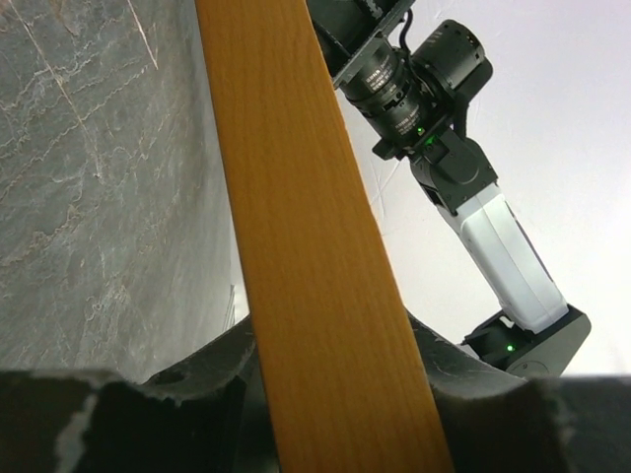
Q: Is the wooden rail at column 325, row 246 inside 1 inch of the manipulator's finger tips?
A: No
